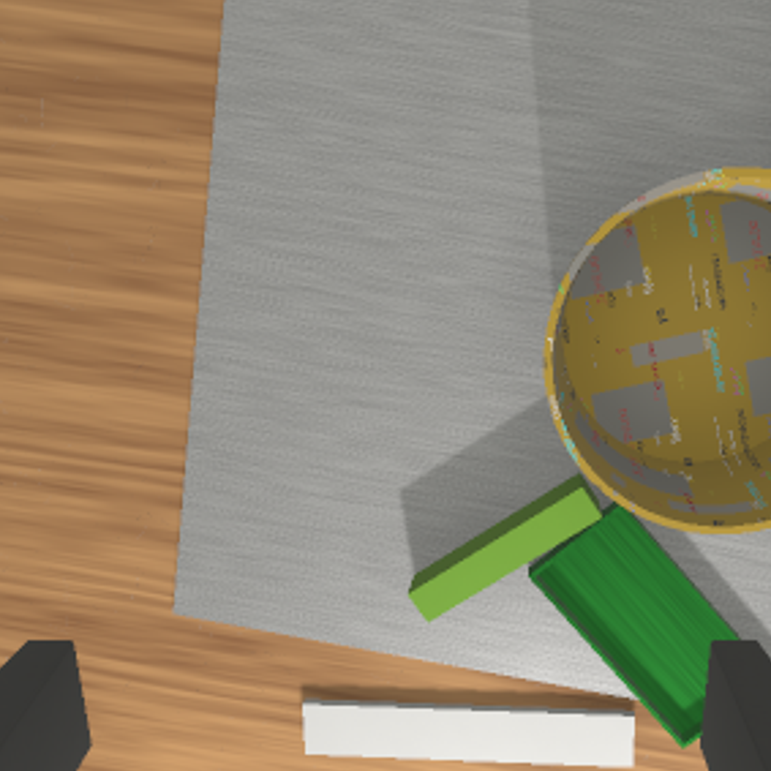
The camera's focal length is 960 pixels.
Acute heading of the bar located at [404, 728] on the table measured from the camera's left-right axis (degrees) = 1
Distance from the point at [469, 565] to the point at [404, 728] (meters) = 0.097
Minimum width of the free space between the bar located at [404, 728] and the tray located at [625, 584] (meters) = 0.008
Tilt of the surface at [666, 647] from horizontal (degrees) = 0
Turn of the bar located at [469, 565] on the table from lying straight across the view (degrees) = 35
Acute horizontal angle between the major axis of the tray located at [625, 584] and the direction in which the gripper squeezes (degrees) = 49
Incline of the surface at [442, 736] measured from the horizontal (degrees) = 0
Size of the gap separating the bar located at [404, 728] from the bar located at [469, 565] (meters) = 0.052
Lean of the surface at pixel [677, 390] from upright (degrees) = 90
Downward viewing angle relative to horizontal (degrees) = 76
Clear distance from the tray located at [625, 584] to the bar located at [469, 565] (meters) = 0.004
